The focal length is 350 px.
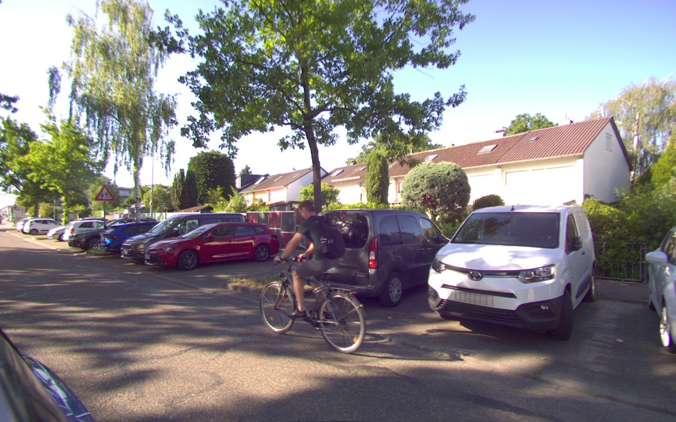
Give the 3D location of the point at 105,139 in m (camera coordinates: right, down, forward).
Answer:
(-9.50, -2.87, 14.68)

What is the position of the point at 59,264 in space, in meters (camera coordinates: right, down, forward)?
(-10.13, 1.98, 13.03)

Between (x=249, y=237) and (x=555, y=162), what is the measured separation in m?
19.7

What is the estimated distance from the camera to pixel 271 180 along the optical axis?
53976 millimetres

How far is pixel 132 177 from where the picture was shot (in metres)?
16.6

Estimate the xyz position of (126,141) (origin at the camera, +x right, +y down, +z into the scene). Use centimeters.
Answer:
(-995, -318, 1693)

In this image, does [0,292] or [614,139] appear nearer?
[0,292]

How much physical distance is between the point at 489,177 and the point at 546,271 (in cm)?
2309

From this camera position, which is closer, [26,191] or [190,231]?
[190,231]

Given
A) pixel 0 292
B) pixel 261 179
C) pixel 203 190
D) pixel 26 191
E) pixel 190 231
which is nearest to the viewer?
pixel 0 292

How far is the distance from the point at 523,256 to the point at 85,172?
35.5 m

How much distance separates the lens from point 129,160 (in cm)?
1652

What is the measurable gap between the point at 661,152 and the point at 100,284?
105 ft

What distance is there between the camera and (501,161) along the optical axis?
24.4 meters

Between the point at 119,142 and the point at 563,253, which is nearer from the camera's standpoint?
the point at 563,253

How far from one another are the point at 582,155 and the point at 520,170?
3.67m

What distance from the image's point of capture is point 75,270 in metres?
11.3

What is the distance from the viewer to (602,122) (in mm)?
22983

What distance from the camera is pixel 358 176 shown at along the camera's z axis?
38.8 m

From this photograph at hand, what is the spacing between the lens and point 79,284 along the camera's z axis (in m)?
8.60

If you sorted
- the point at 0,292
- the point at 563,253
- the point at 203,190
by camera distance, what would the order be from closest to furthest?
the point at 563,253 < the point at 0,292 < the point at 203,190

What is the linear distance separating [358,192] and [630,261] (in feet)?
94.3

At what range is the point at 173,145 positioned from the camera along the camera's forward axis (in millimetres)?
18758
